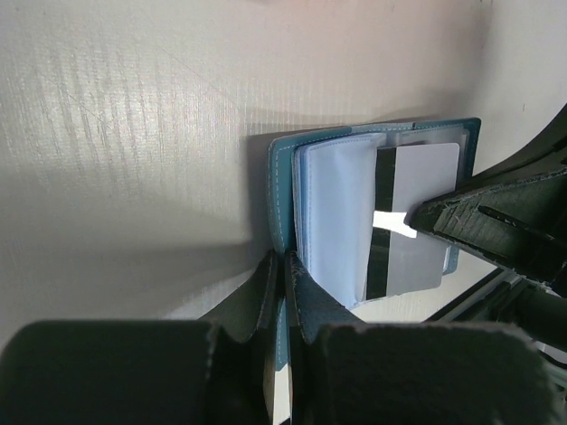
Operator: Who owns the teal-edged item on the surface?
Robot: The photo does not show who owns it.
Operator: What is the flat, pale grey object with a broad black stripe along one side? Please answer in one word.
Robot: Card
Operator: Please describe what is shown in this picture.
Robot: Black gripper parts are positioned at a teal-edged holder with pale blue and clear layers, resting on a smooth, light grey surface.
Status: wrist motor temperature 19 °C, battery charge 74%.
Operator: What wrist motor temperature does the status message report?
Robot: 19 °C
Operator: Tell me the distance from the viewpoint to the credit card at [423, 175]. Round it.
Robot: Roughly 18cm.
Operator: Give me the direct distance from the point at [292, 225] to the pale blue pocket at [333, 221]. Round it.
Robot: The distance is about 2cm.
